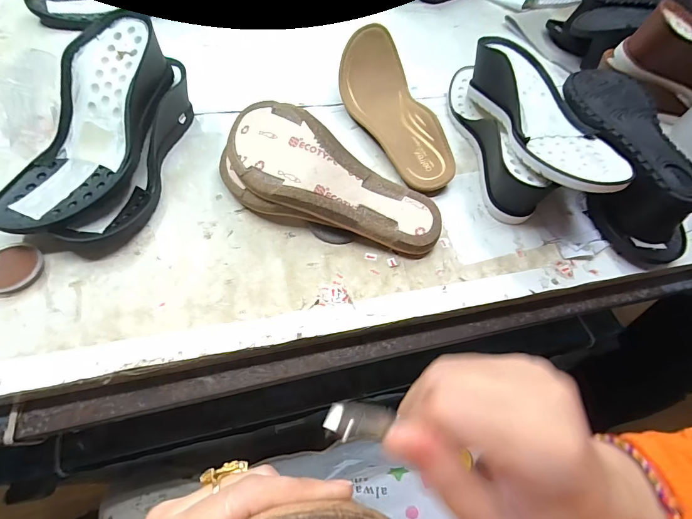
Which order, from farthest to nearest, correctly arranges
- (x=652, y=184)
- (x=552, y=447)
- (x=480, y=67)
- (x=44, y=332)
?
(x=480, y=67) > (x=652, y=184) > (x=44, y=332) > (x=552, y=447)

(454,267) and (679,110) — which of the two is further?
(679,110)

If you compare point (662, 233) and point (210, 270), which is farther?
point (662, 233)

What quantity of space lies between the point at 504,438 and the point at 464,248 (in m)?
0.237

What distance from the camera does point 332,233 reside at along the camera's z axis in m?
0.336

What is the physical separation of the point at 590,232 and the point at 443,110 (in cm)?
23.1

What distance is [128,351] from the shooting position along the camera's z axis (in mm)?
268

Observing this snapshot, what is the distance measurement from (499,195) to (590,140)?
0.115m

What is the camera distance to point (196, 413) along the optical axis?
448mm

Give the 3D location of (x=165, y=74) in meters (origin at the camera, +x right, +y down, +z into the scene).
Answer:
(-0.181, -0.185, 0.351)

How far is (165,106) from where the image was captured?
35.8 cm

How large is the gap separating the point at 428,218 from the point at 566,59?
431 millimetres

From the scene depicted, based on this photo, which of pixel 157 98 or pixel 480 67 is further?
pixel 480 67

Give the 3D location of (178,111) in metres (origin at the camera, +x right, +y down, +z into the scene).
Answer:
(-0.182, -0.161, 0.383)

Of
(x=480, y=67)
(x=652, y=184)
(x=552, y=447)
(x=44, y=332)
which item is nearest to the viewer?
(x=552, y=447)

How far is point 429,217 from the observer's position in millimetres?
325

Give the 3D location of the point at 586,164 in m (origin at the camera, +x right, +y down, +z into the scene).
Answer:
(0.221, -0.087, 0.323)

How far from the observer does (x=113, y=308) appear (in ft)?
0.938

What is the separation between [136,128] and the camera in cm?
32.6

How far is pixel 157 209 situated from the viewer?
1.115ft

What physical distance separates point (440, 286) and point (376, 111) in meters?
0.232

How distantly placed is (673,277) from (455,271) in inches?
10.32

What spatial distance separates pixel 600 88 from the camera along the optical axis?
389mm
